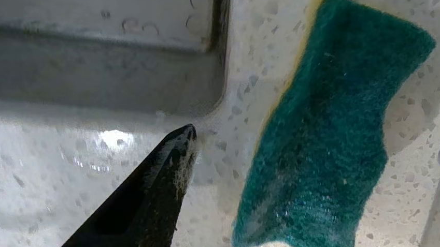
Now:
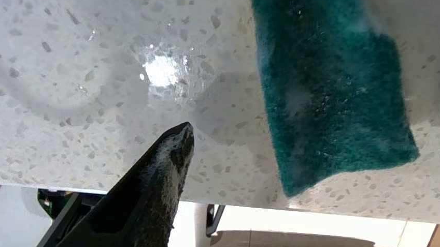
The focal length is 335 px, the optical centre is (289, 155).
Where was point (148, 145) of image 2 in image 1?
out of view
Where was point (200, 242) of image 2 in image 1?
out of view
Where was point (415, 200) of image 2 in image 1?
out of view
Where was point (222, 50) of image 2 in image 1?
hidden
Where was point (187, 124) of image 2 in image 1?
on the gripper
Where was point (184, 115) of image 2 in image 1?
out of view
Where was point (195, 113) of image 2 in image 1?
out of view
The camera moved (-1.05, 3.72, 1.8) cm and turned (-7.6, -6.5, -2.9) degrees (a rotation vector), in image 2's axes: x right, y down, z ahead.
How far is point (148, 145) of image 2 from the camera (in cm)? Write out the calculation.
Match in image 1: out of view, so can't triangulate
Depth by eye ≈ 14.4 cm
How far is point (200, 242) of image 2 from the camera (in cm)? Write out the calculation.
Match in image 1: out of view, so can't triangulate
Depth by eye ≈ 103.4 cm
